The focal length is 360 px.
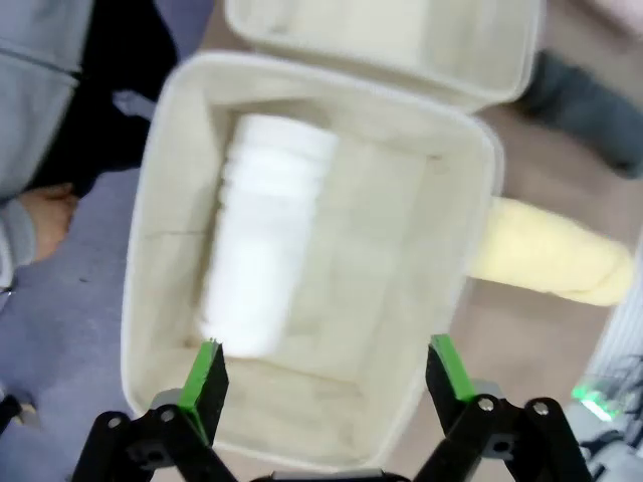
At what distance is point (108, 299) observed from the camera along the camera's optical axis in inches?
46.26

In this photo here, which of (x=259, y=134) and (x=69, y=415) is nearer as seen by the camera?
(x=259, y=134)

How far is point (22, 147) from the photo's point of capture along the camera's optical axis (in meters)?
0.295

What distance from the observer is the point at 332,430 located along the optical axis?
309 mm

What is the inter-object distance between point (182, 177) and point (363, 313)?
0.732ft

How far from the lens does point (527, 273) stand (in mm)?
305

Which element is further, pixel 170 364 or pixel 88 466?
pixel 170 364

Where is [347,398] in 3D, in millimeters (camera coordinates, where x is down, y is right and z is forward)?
(161, 28, 364)

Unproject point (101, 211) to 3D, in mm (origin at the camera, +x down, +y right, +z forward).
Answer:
(-124, -763, 1109)

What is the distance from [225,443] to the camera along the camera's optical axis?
0.259 m

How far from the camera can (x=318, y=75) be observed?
209 millimetres

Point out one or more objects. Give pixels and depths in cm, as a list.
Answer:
- grey towel [593, 111]: 26.0 cm
- white towel [265, 231]: 28.6 cm
- yellow towel [548, 261]: 29.6 cm

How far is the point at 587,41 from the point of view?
0.303m

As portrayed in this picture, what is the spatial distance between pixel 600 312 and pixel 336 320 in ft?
1.169

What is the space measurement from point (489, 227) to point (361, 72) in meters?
0.168

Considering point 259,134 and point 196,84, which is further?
point 259,134

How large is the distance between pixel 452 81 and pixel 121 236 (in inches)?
47.35

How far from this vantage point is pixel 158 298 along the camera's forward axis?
288 millimetres
